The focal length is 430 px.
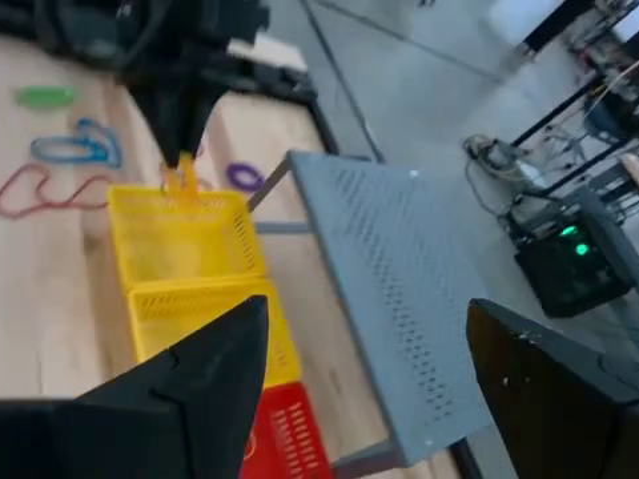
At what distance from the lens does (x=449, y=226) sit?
1.858 feet

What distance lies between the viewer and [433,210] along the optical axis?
566mm

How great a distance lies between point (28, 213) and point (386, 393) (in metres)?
0.38

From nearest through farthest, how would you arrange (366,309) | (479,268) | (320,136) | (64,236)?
1. (366,309)
2. (64,236)
3. (320,136)
4. (479,268)

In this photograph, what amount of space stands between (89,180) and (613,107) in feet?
11.52

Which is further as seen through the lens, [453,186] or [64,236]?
[453,186]

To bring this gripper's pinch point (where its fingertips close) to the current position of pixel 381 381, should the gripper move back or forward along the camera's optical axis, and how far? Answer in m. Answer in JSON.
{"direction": "forward", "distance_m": 0.258}

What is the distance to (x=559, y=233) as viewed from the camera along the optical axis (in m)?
2.75

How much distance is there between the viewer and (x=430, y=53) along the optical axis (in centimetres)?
409.2

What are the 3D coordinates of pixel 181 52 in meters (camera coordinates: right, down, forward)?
(-0.103, -0.140, 0.327)

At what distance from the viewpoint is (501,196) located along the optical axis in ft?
10.84

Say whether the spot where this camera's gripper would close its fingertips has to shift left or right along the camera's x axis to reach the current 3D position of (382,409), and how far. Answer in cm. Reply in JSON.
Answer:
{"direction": "right", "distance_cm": 4.0}

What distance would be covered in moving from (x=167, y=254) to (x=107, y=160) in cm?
13.6

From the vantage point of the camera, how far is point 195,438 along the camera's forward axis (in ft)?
0.21

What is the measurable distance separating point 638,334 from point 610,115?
1.66 metres

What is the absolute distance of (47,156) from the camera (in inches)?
18.53

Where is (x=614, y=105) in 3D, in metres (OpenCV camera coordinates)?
(2.062, -0.935, 2.960)

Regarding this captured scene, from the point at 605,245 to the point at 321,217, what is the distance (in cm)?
272.6

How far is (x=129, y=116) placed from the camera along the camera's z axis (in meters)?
0.56

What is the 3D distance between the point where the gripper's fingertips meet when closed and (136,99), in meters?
0.32

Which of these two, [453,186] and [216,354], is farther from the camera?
[453,186]

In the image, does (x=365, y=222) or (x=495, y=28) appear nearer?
(x=365, y=222)

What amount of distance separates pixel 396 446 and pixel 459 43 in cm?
528.2

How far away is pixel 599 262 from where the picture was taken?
8.394ft

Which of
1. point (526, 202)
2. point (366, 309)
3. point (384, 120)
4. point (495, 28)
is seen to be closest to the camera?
point (366, 309)

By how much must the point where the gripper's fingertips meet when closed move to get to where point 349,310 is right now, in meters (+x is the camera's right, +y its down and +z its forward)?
(0.014, 0.046, 0.283)

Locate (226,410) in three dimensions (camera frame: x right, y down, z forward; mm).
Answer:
(-16, 30, 76)
